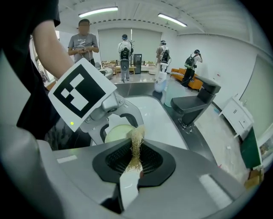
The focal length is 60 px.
depth at the spot at pixel <90, 110>: 7.8 cm
more distant: the spot at pixel <108, 149> or the spot at pixel <161, 133>: the spot at pixel <161, 133>
depth to the spot at pixel <130, 98>: 35.3 cm
sensor-to-spot at pixel <137, 54> distance: 269.0 cm
